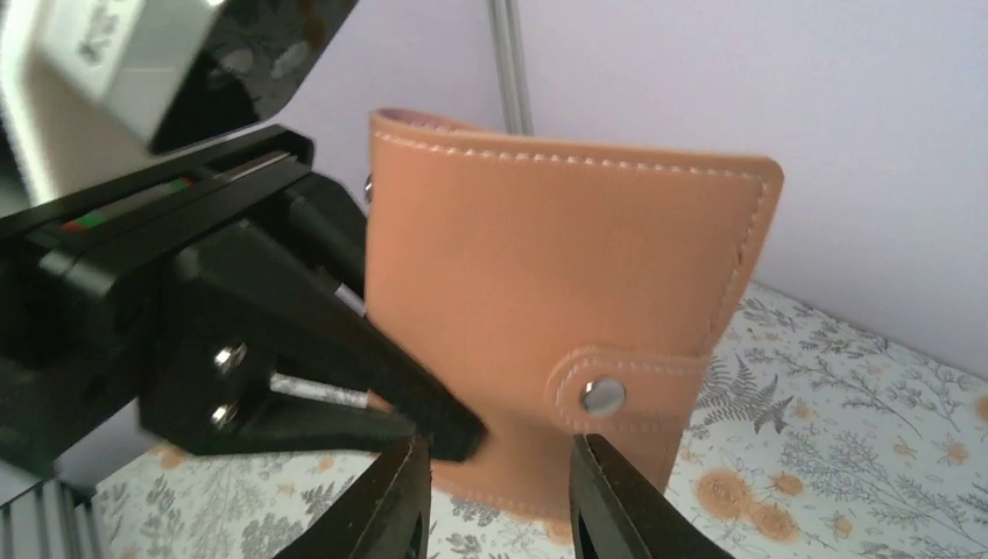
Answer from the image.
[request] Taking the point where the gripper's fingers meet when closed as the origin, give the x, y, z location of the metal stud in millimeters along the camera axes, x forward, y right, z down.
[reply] 12, 21, -9
